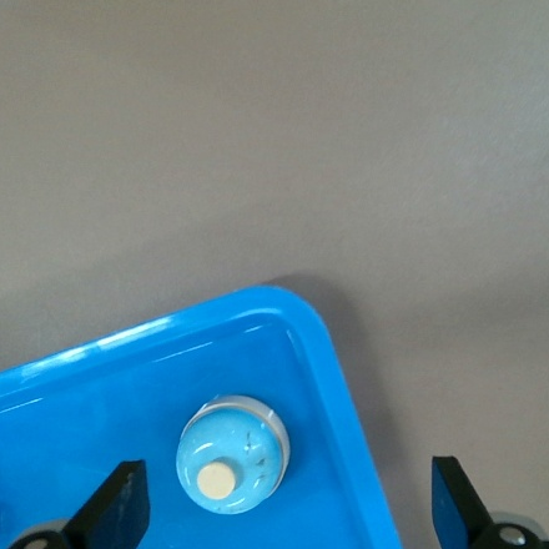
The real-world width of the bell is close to 6.1 centimetres.
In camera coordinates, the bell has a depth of 25.8 centimetres.
